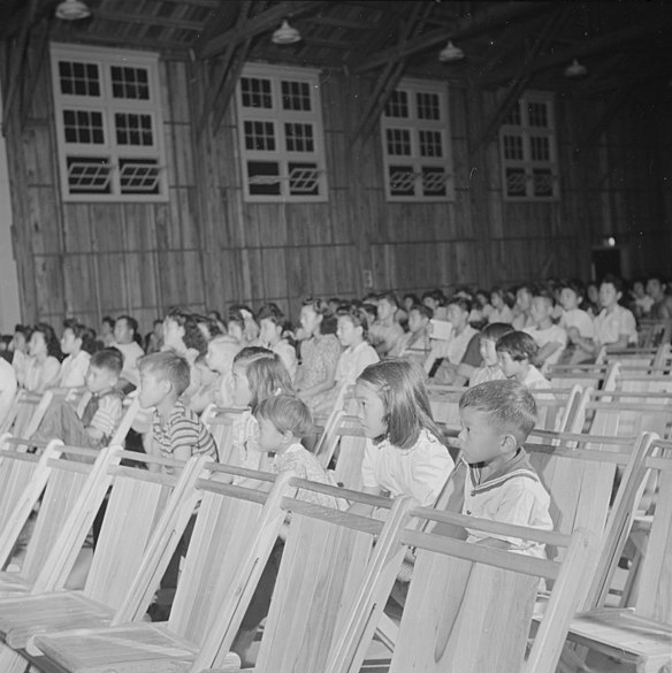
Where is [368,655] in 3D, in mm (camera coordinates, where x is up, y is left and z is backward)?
(-1219, -125, -3623)

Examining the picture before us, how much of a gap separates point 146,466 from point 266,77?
12.0 m

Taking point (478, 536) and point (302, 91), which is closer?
point (478, 536)

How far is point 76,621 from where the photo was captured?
303 centimetres

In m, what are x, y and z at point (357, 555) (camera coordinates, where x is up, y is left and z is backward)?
(-0.54, -0.05, -2.34)

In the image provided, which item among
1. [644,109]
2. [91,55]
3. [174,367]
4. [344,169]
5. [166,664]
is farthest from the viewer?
[644,109]

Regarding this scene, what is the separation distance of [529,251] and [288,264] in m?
5.99

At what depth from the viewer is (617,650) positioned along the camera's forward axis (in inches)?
102

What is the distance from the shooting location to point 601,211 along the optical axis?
21.5 meters

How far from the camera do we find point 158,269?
15.6 metres

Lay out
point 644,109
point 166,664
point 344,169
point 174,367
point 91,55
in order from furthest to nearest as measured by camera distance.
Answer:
1. point 644,109
2. point 344,169
3. point 91,55
4. point 174,367
5. point 166,664

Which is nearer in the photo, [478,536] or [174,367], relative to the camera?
[478,536]

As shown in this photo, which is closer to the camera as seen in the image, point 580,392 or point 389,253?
point 580,392

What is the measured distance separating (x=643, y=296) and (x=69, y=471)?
13.1m

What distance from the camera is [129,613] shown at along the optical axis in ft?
9.77

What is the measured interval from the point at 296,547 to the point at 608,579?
1.13 metres

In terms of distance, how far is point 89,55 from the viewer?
14826 mm

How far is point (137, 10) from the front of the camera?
48.8 feet

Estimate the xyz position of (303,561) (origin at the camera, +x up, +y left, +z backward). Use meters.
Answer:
(-0.59, 0.09, -2.47)

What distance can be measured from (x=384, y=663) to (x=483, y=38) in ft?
56.0

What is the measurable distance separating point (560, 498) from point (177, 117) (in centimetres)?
1373

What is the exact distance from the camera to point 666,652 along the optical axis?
2544 millimetres

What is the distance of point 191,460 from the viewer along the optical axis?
9.88 feet
